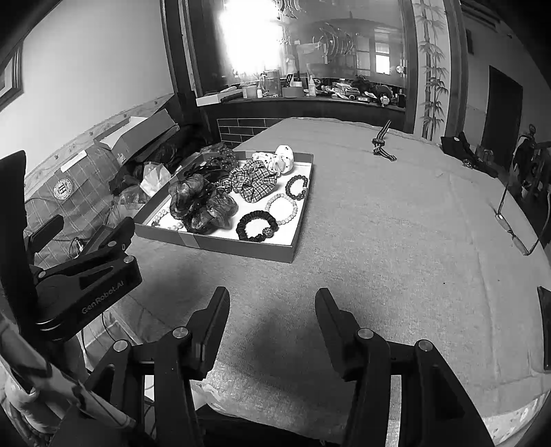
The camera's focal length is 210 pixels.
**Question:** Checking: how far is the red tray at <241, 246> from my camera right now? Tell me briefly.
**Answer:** Depth: 25 cm.

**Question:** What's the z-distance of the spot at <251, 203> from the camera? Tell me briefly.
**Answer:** About 34 cm from the camera.

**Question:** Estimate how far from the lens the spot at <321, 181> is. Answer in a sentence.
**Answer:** It's roughly 38 cm from the lens.

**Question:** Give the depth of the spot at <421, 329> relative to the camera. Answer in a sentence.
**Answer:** The spot at <421, 329> sits about 16 cm away.

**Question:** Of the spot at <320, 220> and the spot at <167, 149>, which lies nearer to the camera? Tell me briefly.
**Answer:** The spot at <320, 220>.

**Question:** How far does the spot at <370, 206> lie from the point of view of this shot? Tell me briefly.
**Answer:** 32 cm, roughly.

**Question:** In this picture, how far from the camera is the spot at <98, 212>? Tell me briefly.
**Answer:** Approximately 90 cm.

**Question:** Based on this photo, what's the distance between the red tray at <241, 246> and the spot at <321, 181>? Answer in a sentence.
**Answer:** It's about 22 cm.

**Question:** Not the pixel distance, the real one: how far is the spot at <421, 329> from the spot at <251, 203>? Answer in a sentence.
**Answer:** The distance is about 30 cm.

